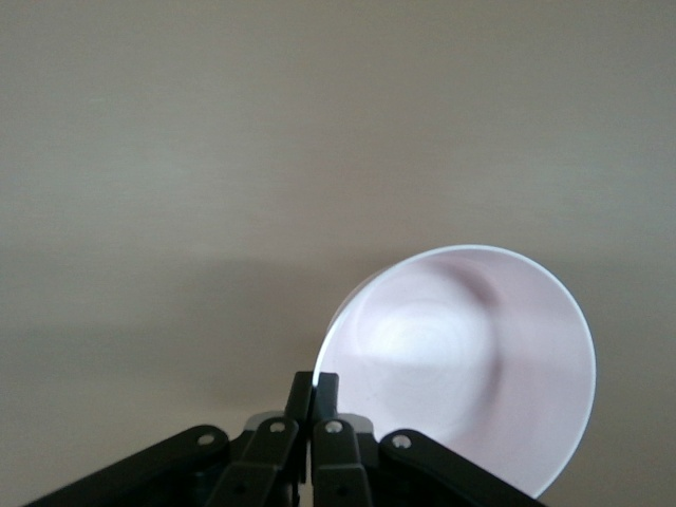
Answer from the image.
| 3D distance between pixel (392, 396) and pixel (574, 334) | 9 cm. |
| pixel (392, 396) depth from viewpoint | 20 cm. |
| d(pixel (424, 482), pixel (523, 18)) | 35 cm. |
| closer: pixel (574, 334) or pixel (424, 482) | Pixel (424, 482). |
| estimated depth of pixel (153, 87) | 30 cm. |
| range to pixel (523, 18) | 32 cm. |
